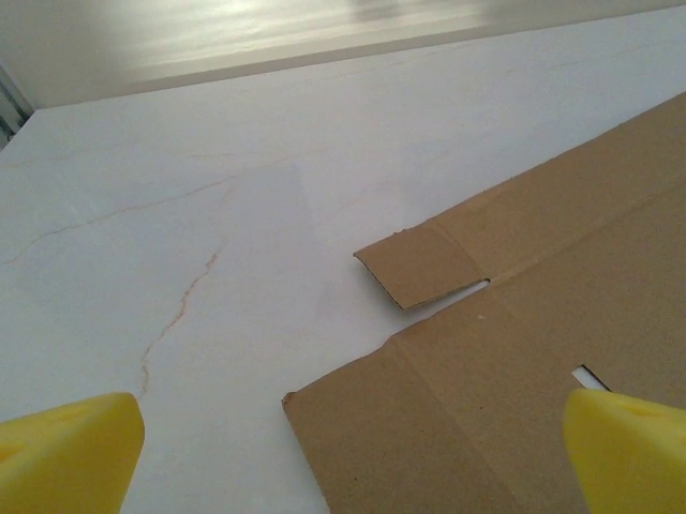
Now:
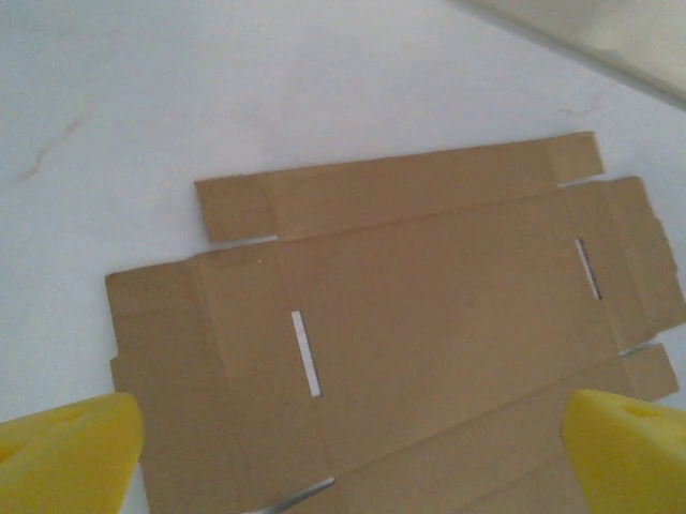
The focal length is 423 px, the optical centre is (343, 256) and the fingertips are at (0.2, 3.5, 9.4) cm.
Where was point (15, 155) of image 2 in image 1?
[161, 305]
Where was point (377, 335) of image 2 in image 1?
out of view
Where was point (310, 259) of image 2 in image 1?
[550, 291]
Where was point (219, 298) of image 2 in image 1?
[449, 384]
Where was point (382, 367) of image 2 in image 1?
out of view
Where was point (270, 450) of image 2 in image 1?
out of view
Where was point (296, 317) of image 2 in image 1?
[583, 377]
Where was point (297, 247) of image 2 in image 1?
[520, 283]
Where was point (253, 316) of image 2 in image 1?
[514, 396]
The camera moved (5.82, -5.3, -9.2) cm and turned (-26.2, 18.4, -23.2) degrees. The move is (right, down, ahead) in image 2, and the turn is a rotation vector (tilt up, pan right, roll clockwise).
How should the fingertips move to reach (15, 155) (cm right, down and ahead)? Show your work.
In image 1: (161, 305)
Lens distortion: small
With the camera's turn undone = (161, 305) rotated by (26.2, -18.4, 23.2) degrees = (-26, -47)
Disparity in y = -47 - 155 = -202 px
Pixels from centre = -47 - 256 = -303 px
Depth = (focal length * move down - pixels from centre * move ahead) / disparity = (423 * (-5.3) - (-303) * (-9.2)) / (-202) = (-2241.9 - 2787.6) / (-202) = -5029.5 / (-202) = 24.9 cm
Right of the camera: about -19.6 cm
Down from the camera: about -6.0 cm
From the fingertips = (right, down, depth) - fingertips = (-19.6, -6.0, 24.9) - (0.2, 3.5, 9.4) = (-19.8, -9.5, 15.5) cm
Between the fingers? no
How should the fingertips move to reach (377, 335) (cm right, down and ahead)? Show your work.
In image 1: out of view, so can't triangulate
Estimated depth: about 29.9 cm
Right of the camera = (x - centre x) * depth / focal length = (377 - 343) * 29.9 / 423 = 2.4 cm
Down from the camera = (y - centre y) * depth / focal length = (335 - 256) * 29.9 / 423 = 5.6 cm
From the fingertips = (right, down, depth) - fingertips = (2.4, 5.6, 29.9) - (0.2, 3.5, 9.4) = (2.2, 2.1, 20.5) cm
Between the fingers? no
